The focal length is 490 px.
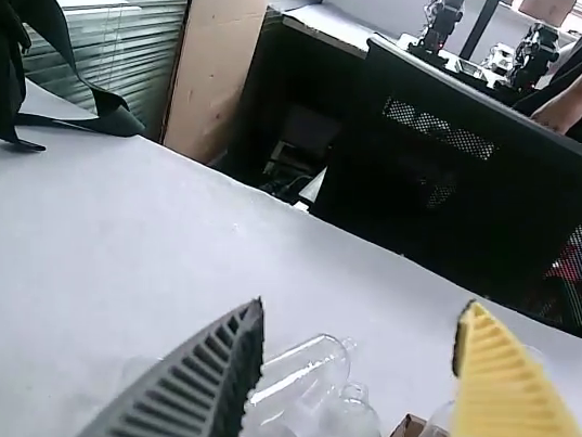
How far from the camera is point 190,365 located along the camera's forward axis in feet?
0.297

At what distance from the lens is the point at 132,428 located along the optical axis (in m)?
0.079

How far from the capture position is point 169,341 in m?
0.308

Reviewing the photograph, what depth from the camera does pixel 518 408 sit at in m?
0.100
